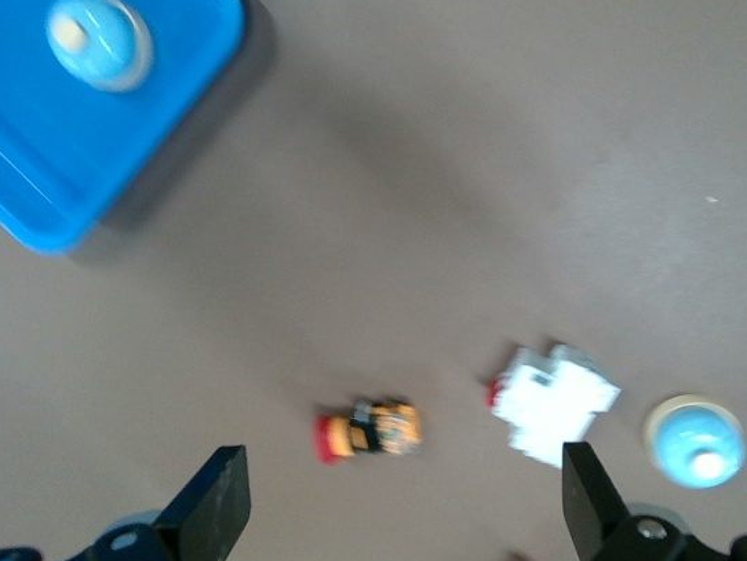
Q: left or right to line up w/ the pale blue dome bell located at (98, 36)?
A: left
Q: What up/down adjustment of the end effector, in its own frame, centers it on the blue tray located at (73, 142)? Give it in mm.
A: 121 mm up
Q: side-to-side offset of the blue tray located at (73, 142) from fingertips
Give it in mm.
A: 278 mm to the left
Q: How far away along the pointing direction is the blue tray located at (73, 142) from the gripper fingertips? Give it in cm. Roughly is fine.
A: about 27 cm
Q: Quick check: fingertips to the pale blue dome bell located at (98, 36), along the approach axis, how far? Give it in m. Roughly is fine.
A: about 0.22 m
